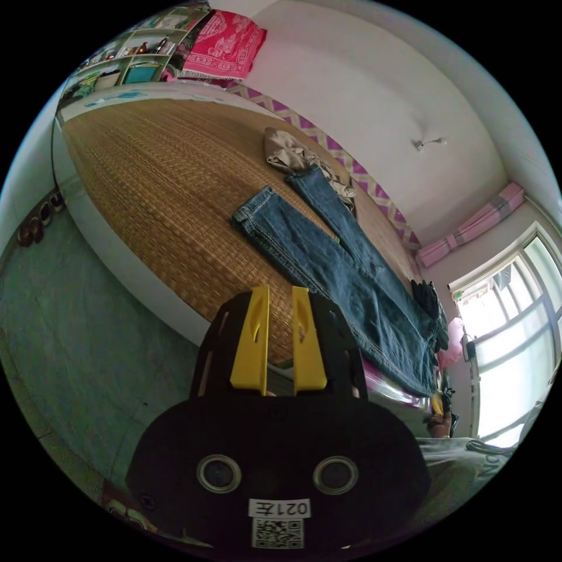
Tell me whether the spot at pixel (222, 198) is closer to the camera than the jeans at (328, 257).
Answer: Yes
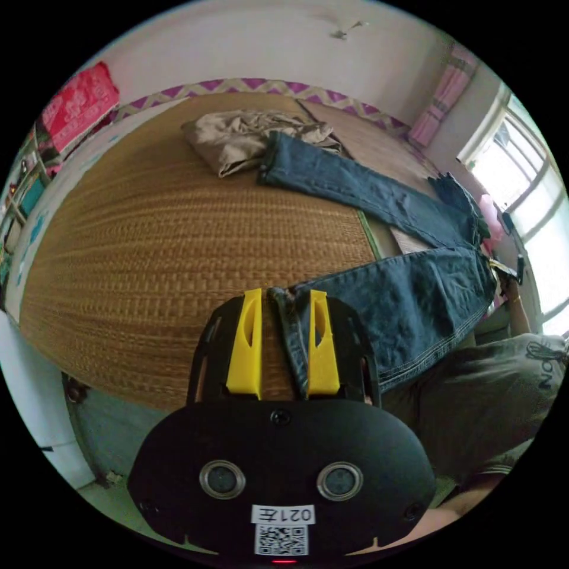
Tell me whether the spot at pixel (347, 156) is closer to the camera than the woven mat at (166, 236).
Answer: No
